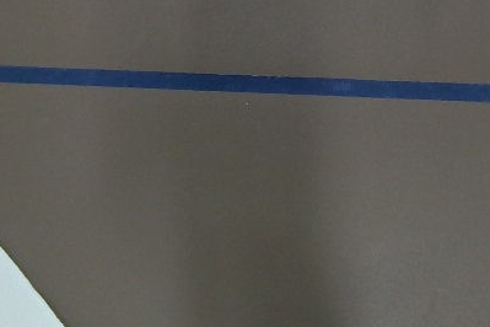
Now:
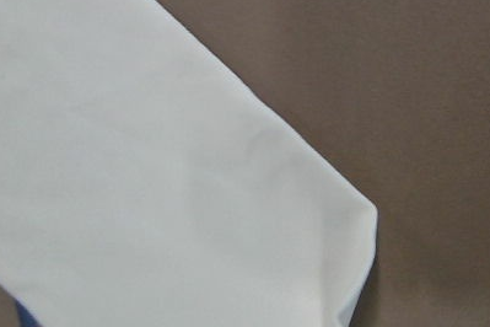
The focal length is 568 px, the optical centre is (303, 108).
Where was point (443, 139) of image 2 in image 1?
[130, 308]
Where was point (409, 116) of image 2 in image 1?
[113, 292]
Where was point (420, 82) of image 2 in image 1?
[120, 274]
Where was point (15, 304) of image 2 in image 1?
out of view
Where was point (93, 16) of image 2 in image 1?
out of view
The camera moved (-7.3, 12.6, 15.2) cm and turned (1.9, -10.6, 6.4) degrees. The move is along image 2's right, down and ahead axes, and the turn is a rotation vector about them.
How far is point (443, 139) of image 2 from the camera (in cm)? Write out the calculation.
Match in image 1: (130, 308)
Lens distortion: small
Without the rotation = (130, 308) rotated by (-1.9, 10.6, -6.4) degrees = (262, 334)
Disparity in y = 334 − 139 = 195 px
Pixels from centre = 334 − 108 = 226 px
Depth = (focal length × move down − pixels from centre × move ahead) ÷ disparity = (568 × 12.6 − 226 × 15.2) ÷ 195 = (7156.8 − 3435.2) ÷ 195 = 3721.6 ÷ 195 = 19.1 cm
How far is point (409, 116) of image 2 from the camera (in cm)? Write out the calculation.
Match in image 1: (113, 292)
Lens distortion: small
Without the rotation = (113, 292) rotated by (-1.9, 10.6, -6.4) degrees = (244, 319)
Disparity in y = 319 − 116 = 203 px
Pixels from centre = 319 − 108 = 211 px
Depth = (focal length × move down − pixels from centre × move ahead) ÷ disparity = (568 × 12.6 − 211 × 15.2) ÷ 203 = (7156.8 − 3207.2) ÷ 203 = 3949.6 ÷ 203 = 19.5 cm
